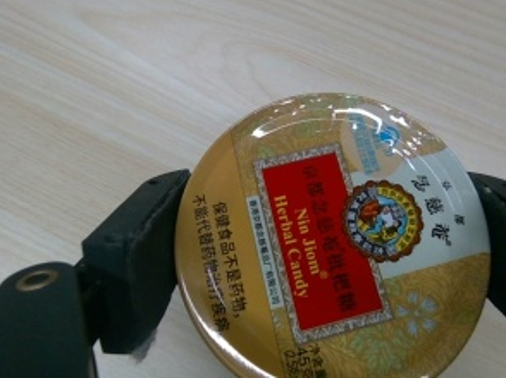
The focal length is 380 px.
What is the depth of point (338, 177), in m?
0.08
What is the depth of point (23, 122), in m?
0.17
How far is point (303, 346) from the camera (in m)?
0.07
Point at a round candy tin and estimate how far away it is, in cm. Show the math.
Pixel: (334, 253)
Opposite edges: (176, 234), (486, 234)
Apparent span = 486 - 176 = 310 px
Real span: about 6.3 cm
Depth = focal length * real span / apparent span = 380 * 6.3 / 310 = 7.7 cm
